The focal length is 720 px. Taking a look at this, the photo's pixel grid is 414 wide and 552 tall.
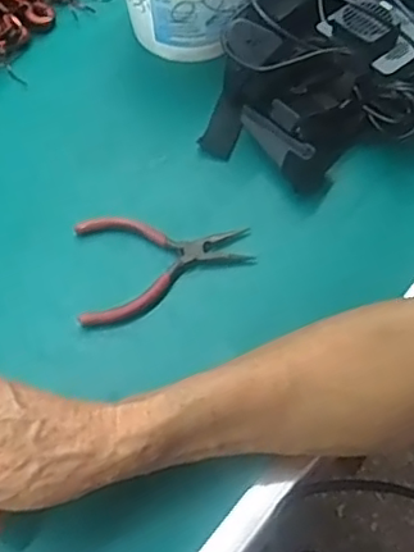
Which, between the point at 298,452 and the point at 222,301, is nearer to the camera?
the point at 298,452

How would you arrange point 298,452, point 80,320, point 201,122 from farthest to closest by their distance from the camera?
point 201,122
point 80,320
point 298,452

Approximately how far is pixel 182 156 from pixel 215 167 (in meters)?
0.029

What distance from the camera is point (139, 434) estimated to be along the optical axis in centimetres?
40.4

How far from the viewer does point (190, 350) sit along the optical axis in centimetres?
47.4

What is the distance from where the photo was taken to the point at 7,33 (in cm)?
59.4

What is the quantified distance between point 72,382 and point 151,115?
0.223 meters

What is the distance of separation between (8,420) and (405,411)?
0.216 metres

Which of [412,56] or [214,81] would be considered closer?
[412,56]

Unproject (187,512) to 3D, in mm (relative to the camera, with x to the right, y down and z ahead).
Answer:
(-11, 135, 442)

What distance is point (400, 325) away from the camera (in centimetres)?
41.5

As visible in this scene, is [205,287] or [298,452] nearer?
[298,452]

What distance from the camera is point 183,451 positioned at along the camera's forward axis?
416mm

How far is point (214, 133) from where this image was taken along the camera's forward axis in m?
0.553

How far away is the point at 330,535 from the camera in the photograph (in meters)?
1.115

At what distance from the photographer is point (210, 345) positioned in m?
0.479

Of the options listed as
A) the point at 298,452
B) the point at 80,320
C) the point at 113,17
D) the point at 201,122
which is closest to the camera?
the point at 298,452

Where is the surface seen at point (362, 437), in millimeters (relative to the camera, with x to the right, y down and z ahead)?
(88, 90, 420)

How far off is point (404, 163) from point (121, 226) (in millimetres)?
224

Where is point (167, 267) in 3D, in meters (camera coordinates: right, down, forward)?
(-0.027, -0.007, 0.504)

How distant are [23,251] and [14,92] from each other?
14.7cm

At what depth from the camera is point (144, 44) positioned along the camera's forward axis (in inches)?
23.52

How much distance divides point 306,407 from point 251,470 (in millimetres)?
53
